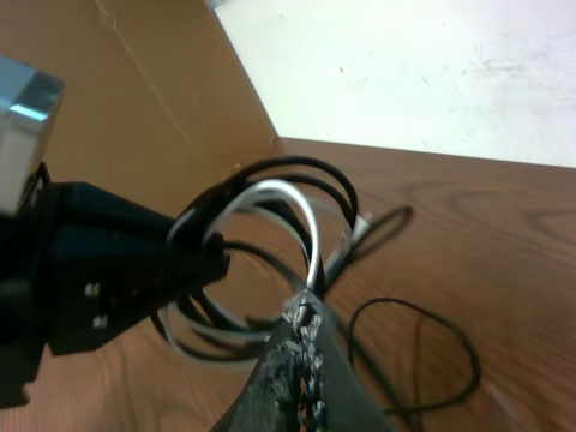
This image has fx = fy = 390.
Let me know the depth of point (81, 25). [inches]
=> I'd estimate 30.3in.
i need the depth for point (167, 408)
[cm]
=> It's roughly 48.4cm from the lens.
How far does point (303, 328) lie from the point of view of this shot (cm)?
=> 8.8cm, roughly.
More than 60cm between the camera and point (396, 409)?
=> No.
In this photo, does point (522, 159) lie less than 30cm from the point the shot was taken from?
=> No.
